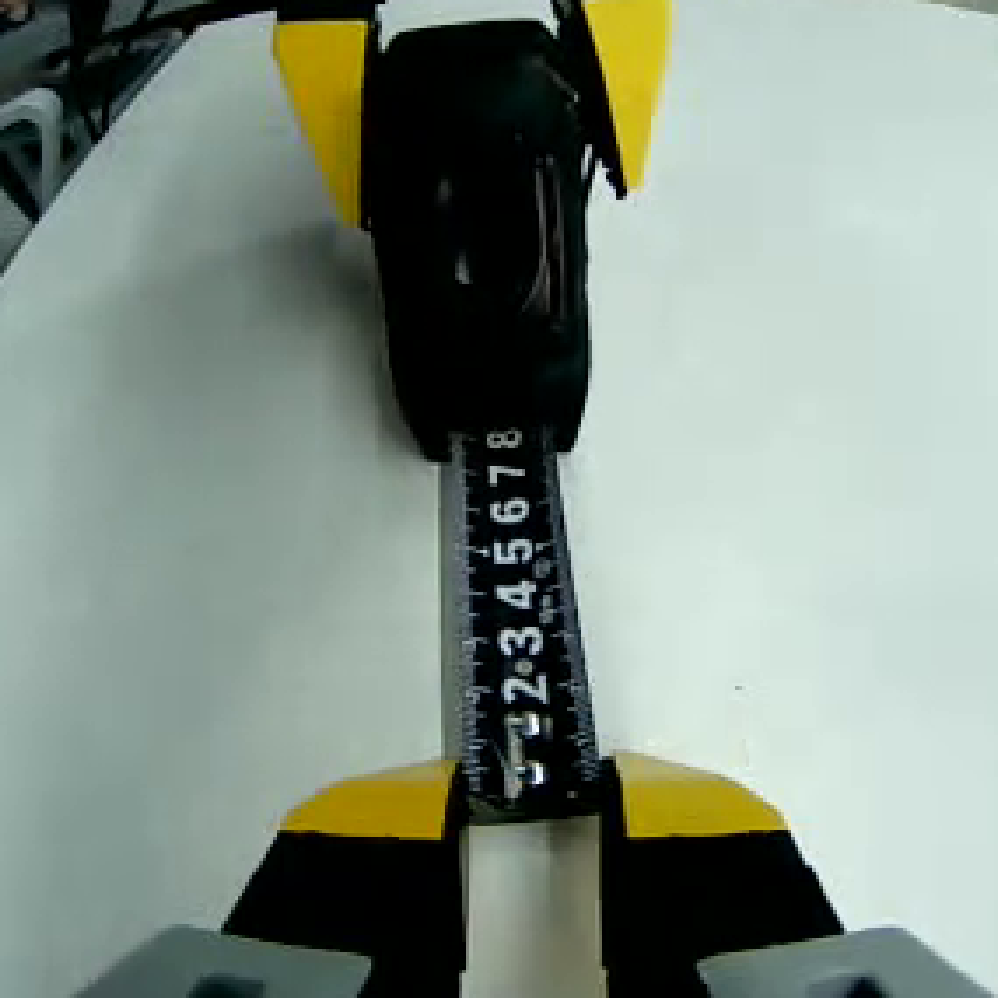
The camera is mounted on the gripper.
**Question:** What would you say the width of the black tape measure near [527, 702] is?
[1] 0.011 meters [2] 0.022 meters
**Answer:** [2]

